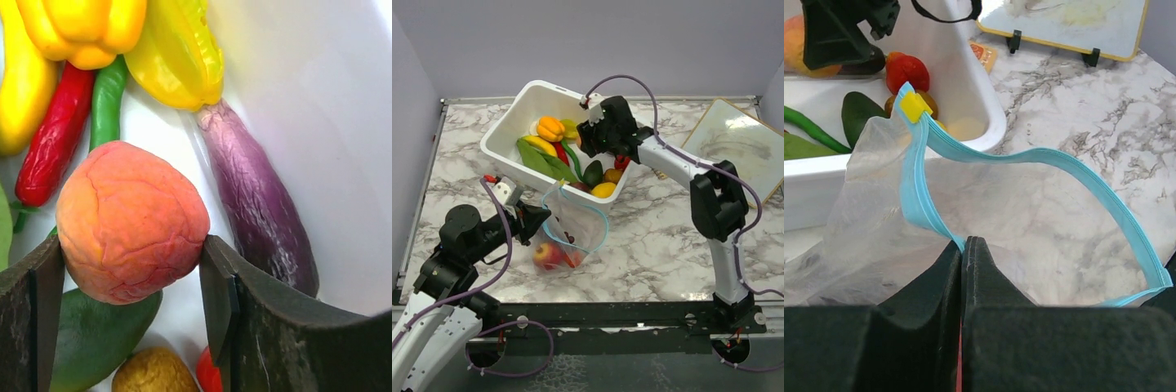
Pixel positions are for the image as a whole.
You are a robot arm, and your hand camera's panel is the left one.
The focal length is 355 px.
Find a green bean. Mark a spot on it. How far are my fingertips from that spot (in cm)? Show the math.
Where the fingertips would meet: at (134, 242), depth ≈ 14.9 cm
Green bean: at (106, 102), depth ≈ 23.9 cm
Forward = object depth - fingertip depth = 23.9 - 14.9 = 9.0 cm
Right of the fingertips ≈ -2.3 cm
Down from the fingertips ≈ -8.3 cm
Total distance = √(forward² + right² + down²) = √(9.0² + (-2.3)² + (-8.3)²) = 12.5 cm
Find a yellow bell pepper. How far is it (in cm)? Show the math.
Pixel: (80, 29)
Edges: (29, 35), (140, 35)
Size in the image = 140 - 29 = 111 px
True size ≈ 6.2 cm
Distance = focal length × true size / size in the image = 355 × 6.2 / 111 = 19.8 cm
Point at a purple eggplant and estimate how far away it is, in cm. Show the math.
Pixel: (256, 196)
Edges: (226, 215), (287, 190)
Size in the image = √((287 - 226)² + (215 - 190)²) = 66 px
True size ≈ 4.0 cm
Distance = focal length × true size / size in the image = 355 × 4.0 / 66 = 21.5 cm
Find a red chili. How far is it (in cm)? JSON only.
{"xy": [56, 139], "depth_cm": 22.8}
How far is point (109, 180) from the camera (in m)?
0.129
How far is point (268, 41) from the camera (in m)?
0.183
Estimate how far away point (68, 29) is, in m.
0.184
